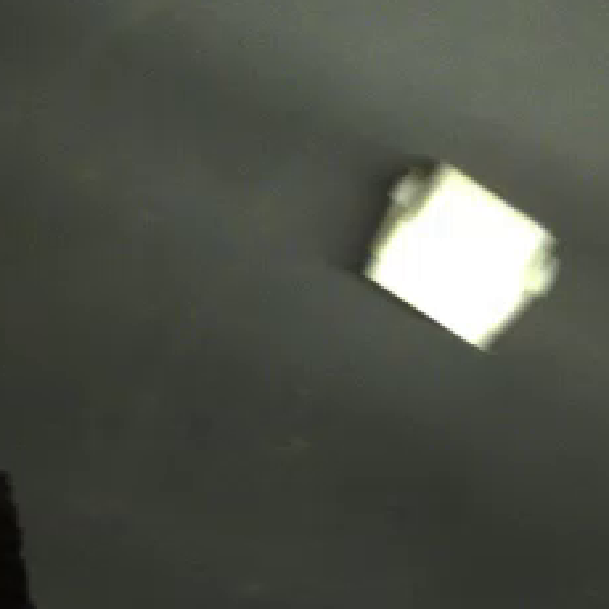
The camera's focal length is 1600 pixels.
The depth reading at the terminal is twenty-five centimetres.
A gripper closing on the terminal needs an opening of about three centimetres.
